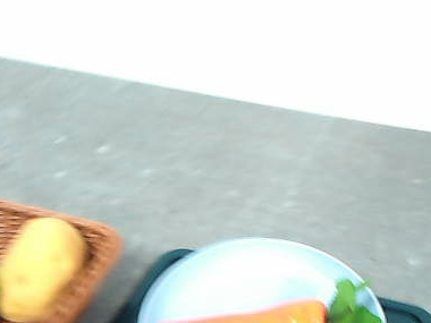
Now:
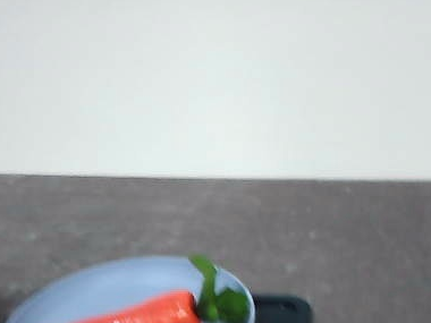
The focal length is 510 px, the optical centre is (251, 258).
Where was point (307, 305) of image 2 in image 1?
out of view
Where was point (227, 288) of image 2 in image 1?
[362, 306]
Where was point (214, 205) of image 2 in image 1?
[331, 157]
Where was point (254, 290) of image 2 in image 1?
[376, 286]
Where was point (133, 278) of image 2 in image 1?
[257, 259]
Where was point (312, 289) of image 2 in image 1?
out of view
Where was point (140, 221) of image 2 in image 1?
[253, 169]
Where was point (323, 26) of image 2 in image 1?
out of view
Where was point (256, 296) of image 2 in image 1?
[380, 298]
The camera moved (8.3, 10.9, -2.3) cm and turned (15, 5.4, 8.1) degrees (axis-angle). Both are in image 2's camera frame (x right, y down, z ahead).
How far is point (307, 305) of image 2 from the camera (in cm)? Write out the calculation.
Match in image 1: out of view, so can't triangulate
Depth by eye ≈ 46.0 cm
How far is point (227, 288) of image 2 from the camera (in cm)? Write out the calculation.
Match in image 1: (362, 306)
Lens distortion: small
Corrected for the turn = (362, 306) rotated by (-15, -5.4, -8.1) degrees = (333, 431)
Parallax in y = 431 - 288 = 143 px
Pixels from centre = 431 - 258 = 173 px
Depth = (focal length · move down - pixels from centre · move ahead) / parallax = (510 · 10.9 - 173 · (-2.3)) / 143 = (5559 - (-397.9)) / 143 = 5956.9 / 143 = 41.7 cm
